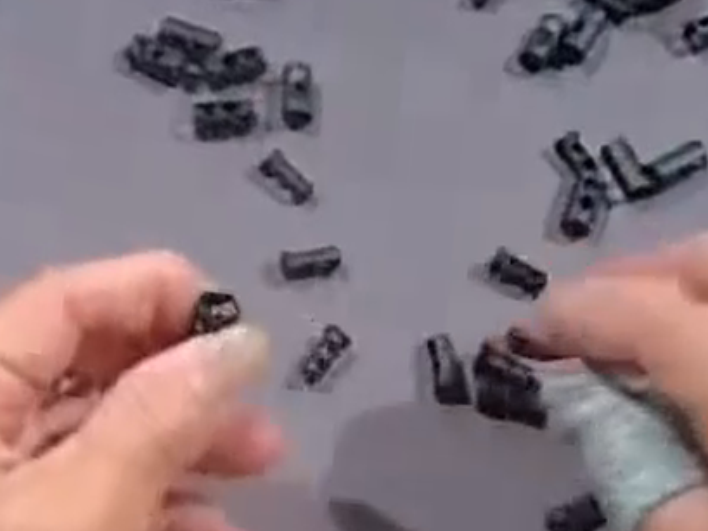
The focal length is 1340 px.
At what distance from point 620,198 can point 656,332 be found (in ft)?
0.363

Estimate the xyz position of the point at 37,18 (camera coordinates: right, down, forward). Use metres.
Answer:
(-0.096, -0.075, 0.405)

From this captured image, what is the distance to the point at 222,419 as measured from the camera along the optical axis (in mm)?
277

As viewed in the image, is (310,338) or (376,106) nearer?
(310,338)

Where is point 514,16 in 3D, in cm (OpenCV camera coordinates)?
(5.0, -7.8, 42.6)

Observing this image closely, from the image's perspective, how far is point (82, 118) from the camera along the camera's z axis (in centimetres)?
39.3

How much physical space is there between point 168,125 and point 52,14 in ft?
0.171

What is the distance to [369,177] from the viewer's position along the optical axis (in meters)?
0.393

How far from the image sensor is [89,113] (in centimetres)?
39.4

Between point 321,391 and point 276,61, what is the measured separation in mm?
108

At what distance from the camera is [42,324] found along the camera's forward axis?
26.3cm

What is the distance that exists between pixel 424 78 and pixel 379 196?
0.044 meters

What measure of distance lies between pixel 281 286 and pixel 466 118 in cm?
8.0

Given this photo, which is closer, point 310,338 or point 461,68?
point 310,338

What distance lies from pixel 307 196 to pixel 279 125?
27 millimetres

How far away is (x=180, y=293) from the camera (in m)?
0.278

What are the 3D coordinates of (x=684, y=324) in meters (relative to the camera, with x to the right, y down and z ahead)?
(0.071, 0.013, 0.292)

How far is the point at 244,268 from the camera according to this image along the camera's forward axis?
378 mm

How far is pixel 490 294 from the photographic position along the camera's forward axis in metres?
0.384

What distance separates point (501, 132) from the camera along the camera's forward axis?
40.5 centimetres

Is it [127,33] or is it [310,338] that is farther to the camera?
[127,33]
